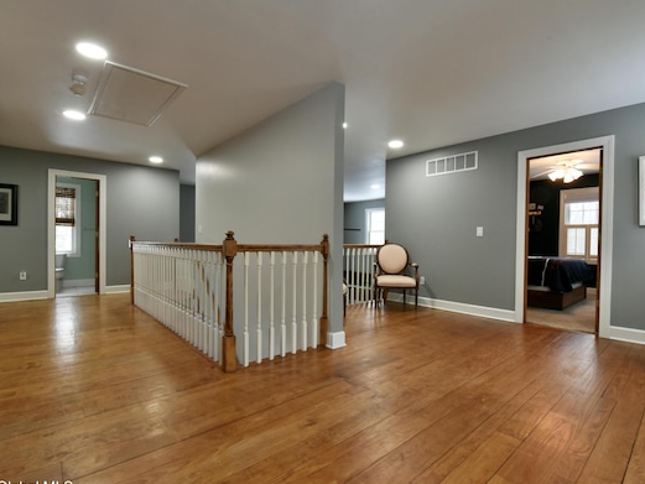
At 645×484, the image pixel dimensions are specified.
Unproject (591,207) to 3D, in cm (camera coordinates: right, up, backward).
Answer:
(548, 70, -639)

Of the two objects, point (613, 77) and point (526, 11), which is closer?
point (526, 11)

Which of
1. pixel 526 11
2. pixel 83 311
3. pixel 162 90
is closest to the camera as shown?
pixel 526 11

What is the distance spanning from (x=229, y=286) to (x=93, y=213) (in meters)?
6.43

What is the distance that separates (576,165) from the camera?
545cm

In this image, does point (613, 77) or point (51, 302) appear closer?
point (613, 77)

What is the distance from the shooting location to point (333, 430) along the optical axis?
5.22 ft

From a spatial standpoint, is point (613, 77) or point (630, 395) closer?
point (630, 395)

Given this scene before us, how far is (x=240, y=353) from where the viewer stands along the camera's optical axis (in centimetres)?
253

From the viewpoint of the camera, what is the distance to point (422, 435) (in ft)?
5.02

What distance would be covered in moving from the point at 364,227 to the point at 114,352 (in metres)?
9.15

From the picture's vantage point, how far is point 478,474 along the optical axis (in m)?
1.26

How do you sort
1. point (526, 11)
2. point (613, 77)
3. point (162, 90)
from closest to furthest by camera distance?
point (526, 11), point (613, 77), point (162, 90)

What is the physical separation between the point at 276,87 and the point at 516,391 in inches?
118

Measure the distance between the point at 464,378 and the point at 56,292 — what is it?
6.57 metres

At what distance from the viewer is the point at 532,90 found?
2825mm

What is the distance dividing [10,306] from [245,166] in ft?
12.8

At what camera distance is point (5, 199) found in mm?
5241

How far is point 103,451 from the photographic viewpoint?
147 centimetres

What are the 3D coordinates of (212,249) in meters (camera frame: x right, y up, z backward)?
(-0.86, -0.06, -2.67)

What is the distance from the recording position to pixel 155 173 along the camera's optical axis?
646cm

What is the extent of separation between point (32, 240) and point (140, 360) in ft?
14.1

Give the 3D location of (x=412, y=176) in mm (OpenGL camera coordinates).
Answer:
(1397, 1002, -4986)
